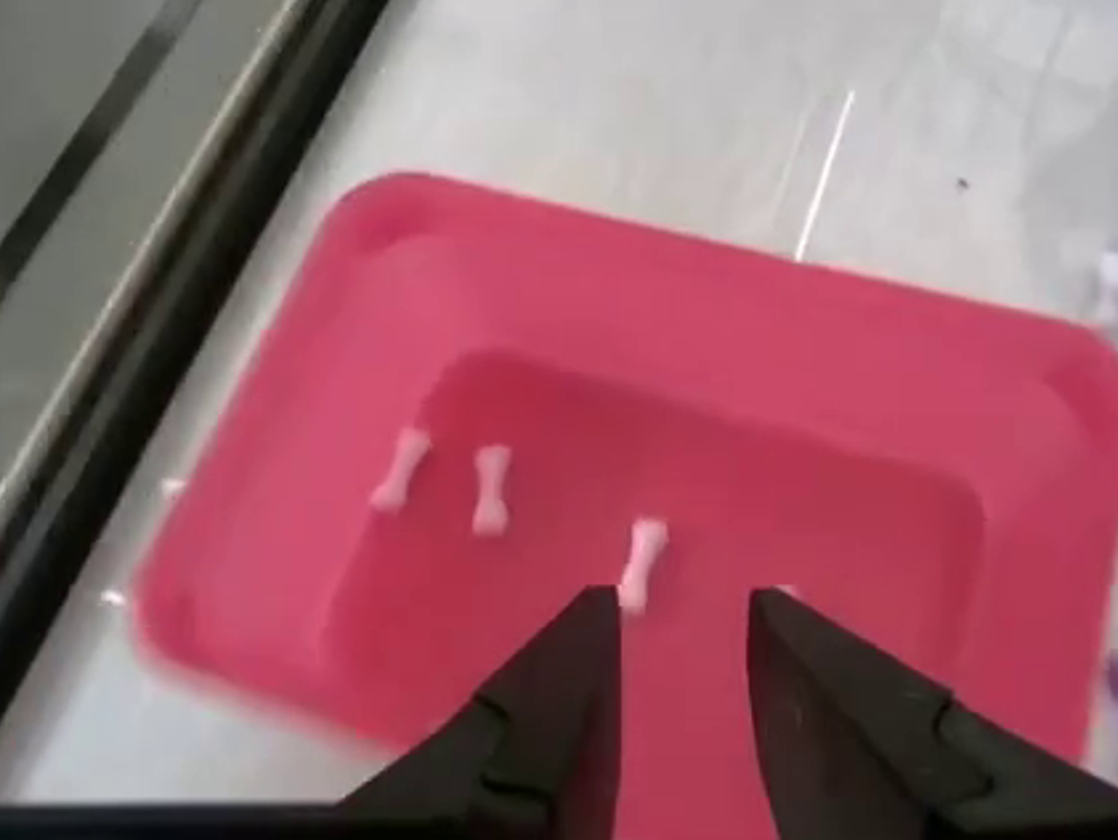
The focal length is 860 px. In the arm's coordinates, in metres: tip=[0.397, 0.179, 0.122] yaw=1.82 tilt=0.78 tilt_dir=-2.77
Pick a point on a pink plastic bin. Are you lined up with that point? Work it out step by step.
Pink plastic bin: pixel (869, 431)
Going straight down, the gripper lands at: (708, 744)
Error right in the picture ≈ 0.046 m
Error up in the picture ≈ 0.077 m
Picture right, in the arm's axes = (cos(yaw), sin(yaw)) = (cos(1.82), sin(1.82)) = (-0.247, 0.969)
Picture up, in the arm's axes = (-sin(yaw), cos(yaw)) = (-0.969, -0.247)
Move = error right × picture right + error up × picture up = 0.046 × (-0.247, 0.969) + 0.077 × (-0.969, -0.247) = (-0.086, 0.026) m
Target = tip + move = (0.397, 0.179) + (-0.086, 0.026) = (0.311, 0.205) m
Length of the move = √((-0.086)² + 0.026²) = 0.090 m
Lined up (within 0.02 m)? 0.090 ≥ 0.02, so no
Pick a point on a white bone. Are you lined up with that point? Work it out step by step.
White bone: pixel (391, 493)
Going straight down, the gripper lands at: (708, 744)
Error right in the picture ≈ -0.085 m
Error up in the picture ≈ 0.068 m
Picture right, in the arm's axes = (cos(yaw), sin(yaw)) = (cos(1.82), sin(1.82)) = (-0.247, 0.969)
Picture up, in the arm's axes = (-sin(yaw), cos(yaw)) = (-0.969, -0.247)
Move = error right × picture right + error up × picture up = -0.085 × (-0.247, 0.969) + 0.068 × (-0.969, -0.247) = (-0.045, -0.099) m
Target = tip + move = (0.397, 0.179) + (-0.045, -0.099) = (0.352, 0.080) m
Length of the move = √((-0.045)² + (-0.099)²) = 0.109 m
Lined up (within 0.02 m)? 0.109 ≥ 0.02, so no
